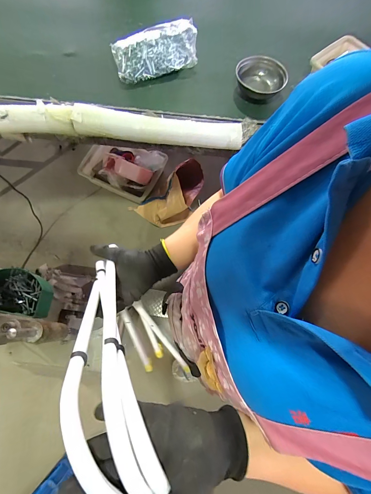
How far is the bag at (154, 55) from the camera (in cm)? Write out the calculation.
Opposite edges: (114, 59), (197, 34)
Actual size ≈ 28.3 cm
Size in pixels = √((197 − 114)² + (59 − 34)²) = 87 px
Focal length ≈ 250 px
Depth = focal length × actual size ÷ size in pixels = 250 × 28.3 ÷ 87 = 81.3 cm
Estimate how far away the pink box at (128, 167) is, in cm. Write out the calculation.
Opposite edges: (104, 158), (150, 180)
Actual size ≈ 33.0 cm
Size in pixels = √((150 − 104)² + (180 − 158)²) = 51 px
Depth = focal length × actual size ÷ size in pixels = 250 × 33.0 ÷ 51 = 161.8 cm
